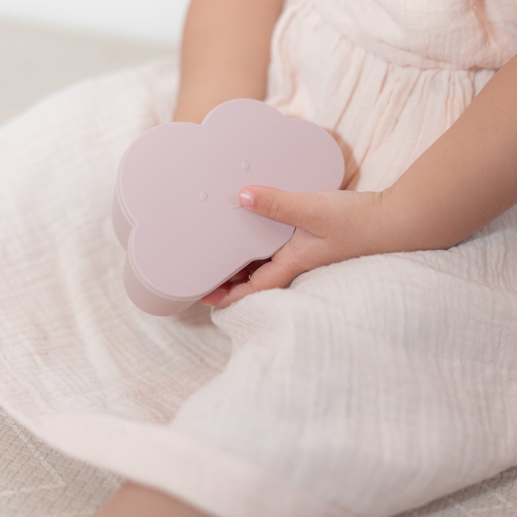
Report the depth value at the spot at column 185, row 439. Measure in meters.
The z-distance from the camera to the spot at column 185, row 439 is 0.531 meters.
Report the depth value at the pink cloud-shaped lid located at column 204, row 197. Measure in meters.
The z-distance from the camera to the pink cloud-shaped lid located at column 204, row 197 is 0.631 meters.
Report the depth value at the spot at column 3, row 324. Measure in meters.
The z-distance from the camera to the spot at column 3, row 324 is 0.642 meters.
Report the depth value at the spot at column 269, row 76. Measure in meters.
The z-distance from the camera to the spot at column 269, row 76 is 0.744 meters.
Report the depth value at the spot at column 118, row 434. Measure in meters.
The z-distance from the camera to the spot at column 118, row 434 is 0.545 meters.
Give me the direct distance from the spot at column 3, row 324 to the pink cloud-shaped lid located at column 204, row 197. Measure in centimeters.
The straight-line distance between the spot at column 3, row 324 and the pink cloud-shaped lid located at column 204, row 197 is 12.0 centimeters.
